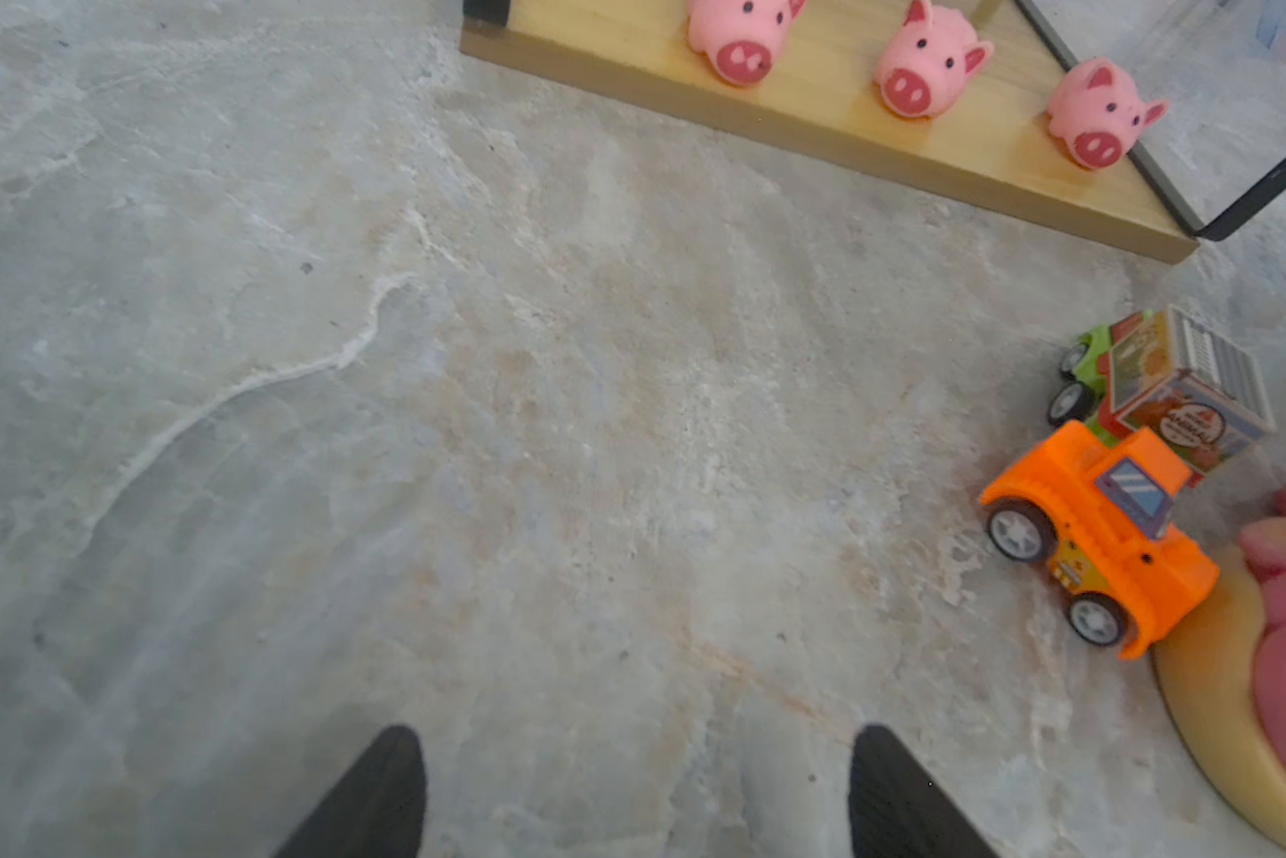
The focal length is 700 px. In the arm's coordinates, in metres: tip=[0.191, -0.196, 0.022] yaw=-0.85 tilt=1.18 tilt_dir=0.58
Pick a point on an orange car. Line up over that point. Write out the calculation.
Orange car: at (1075, 511)
Going straight down, the gripper lands at: (593, 792)
Gap right in the picture ≈ 0.102 m
Gap up in the picture ≈ 0.052 m
Picture right, in the arm's axes = (cos(yaw), sin(yaw)) = (cos(-0.85), sin(-0.85)) = (0.660, -0.751)
Picture up, in the arm's axes = (-sin(yaw), cos(yaw)) = (0.751, 0.660)
Move = gap right × picture right + gap up × picture up = 0.102 × (0.660, -0.751) + 0.052 × (0.751, 0.660) = (0.106, -0.042) m
Goal = tip + move = (0.191, -0.196) + (0.106, -0.042) = (0.297, -0.238) m
Distance to move = √(0.106² + (-0.042)²) = 0.114 m
Lined up to begin with (within 0.02 m)? 0.114 ≥ 0.02, so no
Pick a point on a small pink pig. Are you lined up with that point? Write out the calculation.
Small pink pig: at (744, 6)
Going straight down, the gripper lands at: (593, 792)
Gap right in the picture ≈ 0.030 m
Gap up in the picture ≈ 0.189 m
Picture right, in the arm's axes = (cos(yaw), sin(yaw)) = (cos(-0.85), sin(-0.85)) = (0.660, -0.751)
Picture up, in the arm's axes = (-sin(yaw), cos(yaw)) = (0.751, 0.660)
Move = gap right × picture right + gap up × picture up = 0.030 × (0.660, -0.751) + 0.189 × (0.751, 0.660) = (0.162, 0.102) m
Goal = tip + move = (0.191, -0.196) + (0.162, 0.102) = (0.353, -0.094) m
Distance to move = √(0.162² + 0.102²) = 0.191 m
Lined up (within 0.02 m)? 0.191 ≥ 0.02, so no
